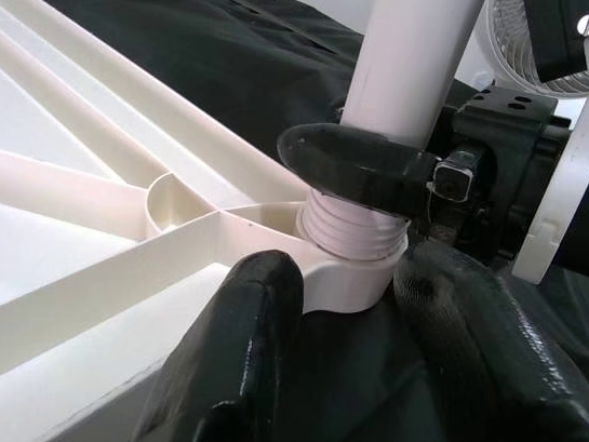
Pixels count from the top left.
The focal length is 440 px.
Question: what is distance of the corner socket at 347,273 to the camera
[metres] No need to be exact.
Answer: About 0.19 metres from the camera.

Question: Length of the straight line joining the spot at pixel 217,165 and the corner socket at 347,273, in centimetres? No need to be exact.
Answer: My estimate is 10 centimetres.

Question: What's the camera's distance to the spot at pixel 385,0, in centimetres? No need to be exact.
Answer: 15 centimetres or so.

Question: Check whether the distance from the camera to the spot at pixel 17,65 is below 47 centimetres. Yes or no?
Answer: yes

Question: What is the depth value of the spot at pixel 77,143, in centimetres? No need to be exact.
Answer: The depth is 25 centimetres.

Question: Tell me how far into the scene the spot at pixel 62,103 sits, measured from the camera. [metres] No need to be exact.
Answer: Close to 0.27 metres.

